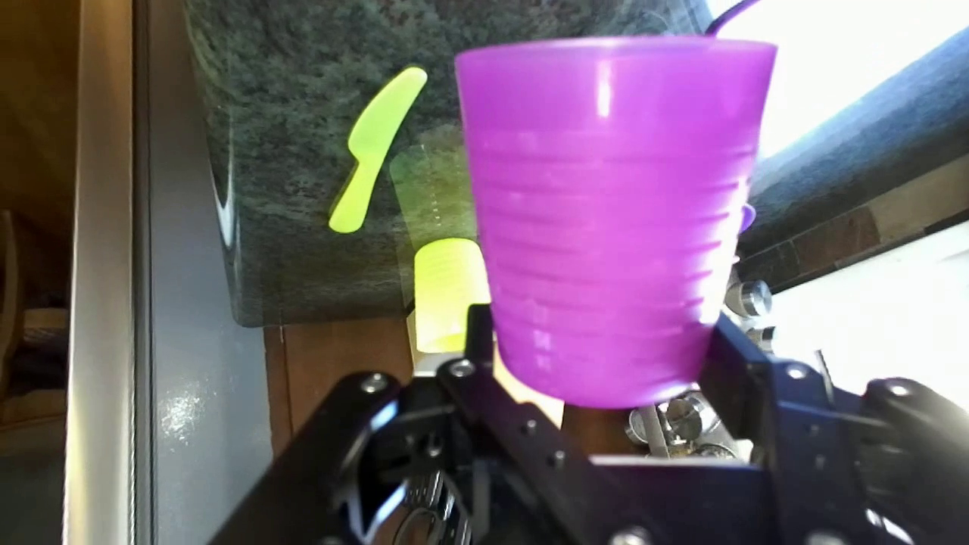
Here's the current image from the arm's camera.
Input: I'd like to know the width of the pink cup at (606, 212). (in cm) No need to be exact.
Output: Approximately 6 cm.
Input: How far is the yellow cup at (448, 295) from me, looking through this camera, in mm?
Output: Approximately 447 mm.
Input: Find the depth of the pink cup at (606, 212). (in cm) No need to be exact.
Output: Approximately 11 cm.
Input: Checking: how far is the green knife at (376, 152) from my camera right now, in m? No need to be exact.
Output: Approximately 0.32 m.
